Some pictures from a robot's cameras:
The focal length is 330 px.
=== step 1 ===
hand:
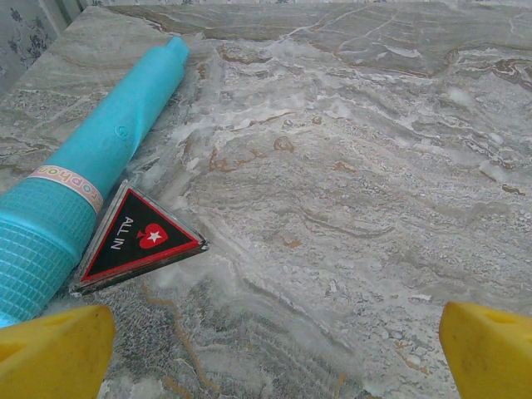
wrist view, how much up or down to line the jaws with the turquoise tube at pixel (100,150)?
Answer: up by 0.020 meters
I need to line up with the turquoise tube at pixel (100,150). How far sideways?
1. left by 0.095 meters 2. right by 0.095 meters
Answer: 1
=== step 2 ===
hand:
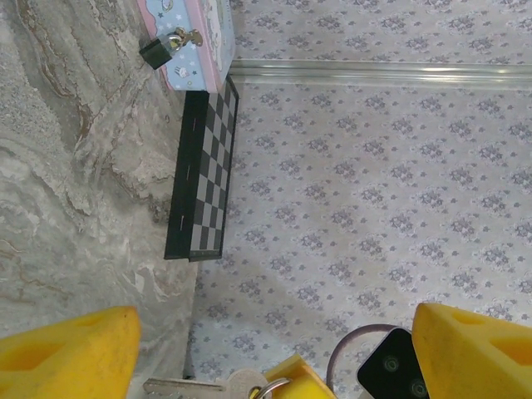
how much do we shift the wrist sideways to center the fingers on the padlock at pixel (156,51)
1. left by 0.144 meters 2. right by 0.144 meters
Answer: 1
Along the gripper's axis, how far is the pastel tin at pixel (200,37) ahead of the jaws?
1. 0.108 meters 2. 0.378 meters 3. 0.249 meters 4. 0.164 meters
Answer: 2
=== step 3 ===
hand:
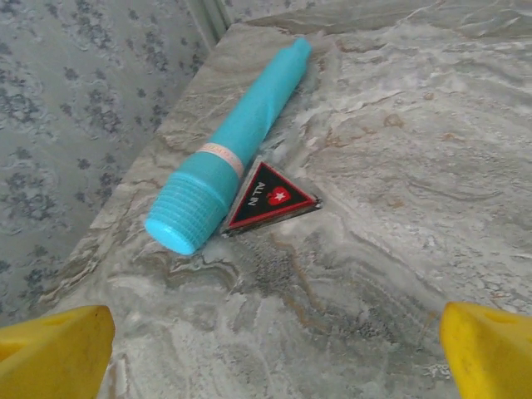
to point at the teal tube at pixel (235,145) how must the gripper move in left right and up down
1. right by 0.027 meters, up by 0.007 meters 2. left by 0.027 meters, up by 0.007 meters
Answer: 2
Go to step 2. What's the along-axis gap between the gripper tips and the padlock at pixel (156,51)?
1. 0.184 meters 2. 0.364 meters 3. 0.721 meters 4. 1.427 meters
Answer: 2
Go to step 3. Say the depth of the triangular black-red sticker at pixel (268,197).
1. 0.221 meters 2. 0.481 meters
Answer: 1
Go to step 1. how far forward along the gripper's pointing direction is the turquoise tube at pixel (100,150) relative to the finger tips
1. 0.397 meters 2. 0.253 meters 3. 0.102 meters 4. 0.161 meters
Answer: 3
